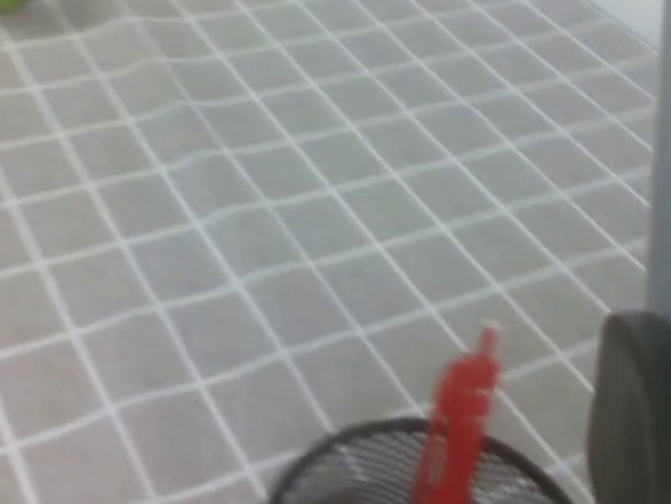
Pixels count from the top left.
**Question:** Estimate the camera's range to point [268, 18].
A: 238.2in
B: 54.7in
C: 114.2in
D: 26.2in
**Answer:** D

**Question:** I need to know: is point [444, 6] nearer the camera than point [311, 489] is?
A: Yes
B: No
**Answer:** B

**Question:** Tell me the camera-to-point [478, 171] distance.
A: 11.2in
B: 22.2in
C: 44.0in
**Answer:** B

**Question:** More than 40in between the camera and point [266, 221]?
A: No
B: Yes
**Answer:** A

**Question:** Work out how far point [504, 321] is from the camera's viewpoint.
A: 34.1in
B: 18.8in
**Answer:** B

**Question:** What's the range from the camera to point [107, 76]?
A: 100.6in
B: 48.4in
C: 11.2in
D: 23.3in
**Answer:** D

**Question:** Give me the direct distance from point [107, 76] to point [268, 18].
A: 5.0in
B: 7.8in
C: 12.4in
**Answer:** A

